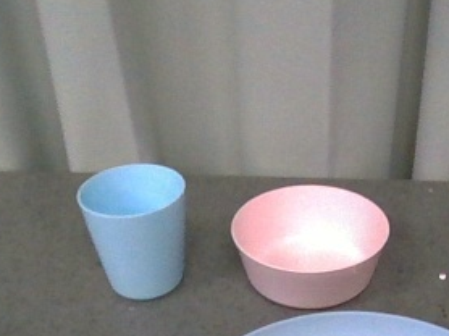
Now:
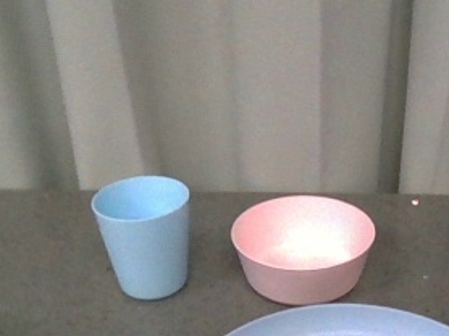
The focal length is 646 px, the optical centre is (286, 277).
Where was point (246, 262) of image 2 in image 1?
[247, 260]
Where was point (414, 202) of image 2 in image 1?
[429, 190]
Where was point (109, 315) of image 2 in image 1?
[98, 317]
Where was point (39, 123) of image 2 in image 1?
[26, 100]
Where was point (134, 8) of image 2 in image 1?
out of view
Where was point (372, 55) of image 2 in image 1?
[387, 30]
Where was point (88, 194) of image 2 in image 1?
[78, 178]
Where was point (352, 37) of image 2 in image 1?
[367, 11]
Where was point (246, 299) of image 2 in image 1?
[247, 300]
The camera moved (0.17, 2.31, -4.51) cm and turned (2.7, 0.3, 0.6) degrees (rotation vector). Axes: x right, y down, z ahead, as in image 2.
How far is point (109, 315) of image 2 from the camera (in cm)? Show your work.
Same point in image 1: (98, 317)
Lens distortion: small
Without the rotation = (98, 317) rotated by (-2.7, -0.3, -0.6) degrees = (94, 350)
Shift in y = 350 - 315 = 35 px
Pixels from centre = 350 - 277 = 73 px
Depth = (focal length × move down - pixels from centre × move ahead) / shift = (646 × 2.31 - 73 × (-4.51)) / 35 = (1492.26 - (-329.23)) / 35 = 1821.49 / 35 = 52.0 cm
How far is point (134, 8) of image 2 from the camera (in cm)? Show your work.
Same point in image 1: out of view, so can't triangulate
Depth ≈ 61.8 cm
